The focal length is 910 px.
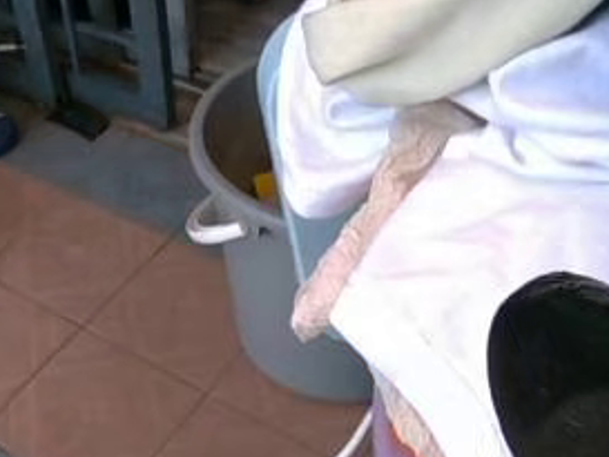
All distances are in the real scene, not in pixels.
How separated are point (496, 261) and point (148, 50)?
3.374ft

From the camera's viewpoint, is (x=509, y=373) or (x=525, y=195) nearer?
(x=509, y=373)

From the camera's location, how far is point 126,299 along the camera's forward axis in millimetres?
1080

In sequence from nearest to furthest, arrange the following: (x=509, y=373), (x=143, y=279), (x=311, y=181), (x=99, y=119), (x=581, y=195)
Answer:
1. (x=509, y=373)
2. (x=581, y=195)
3. (x=311, y=181)
4. (x=143, y=279)
5. (x=99, y=119)

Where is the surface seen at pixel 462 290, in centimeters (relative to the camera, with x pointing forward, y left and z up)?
(24.7, -4.1, -1.7)

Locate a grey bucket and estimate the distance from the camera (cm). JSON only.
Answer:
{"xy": [246, 226], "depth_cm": 81.8}

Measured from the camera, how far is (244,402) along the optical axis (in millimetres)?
992

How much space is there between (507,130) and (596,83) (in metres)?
0.030

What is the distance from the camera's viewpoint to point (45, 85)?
1.288m

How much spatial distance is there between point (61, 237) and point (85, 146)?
17.5cm

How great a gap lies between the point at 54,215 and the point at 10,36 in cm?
31.8

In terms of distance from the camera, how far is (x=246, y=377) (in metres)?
1.014

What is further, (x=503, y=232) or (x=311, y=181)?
(x=311, y=181)

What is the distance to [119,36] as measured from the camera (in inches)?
48.58

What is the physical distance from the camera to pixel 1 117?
1.260 m

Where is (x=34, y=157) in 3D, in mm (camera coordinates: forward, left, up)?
(1249, 385, 103)

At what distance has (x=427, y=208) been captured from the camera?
0.263m

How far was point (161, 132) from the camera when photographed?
1.288 meters
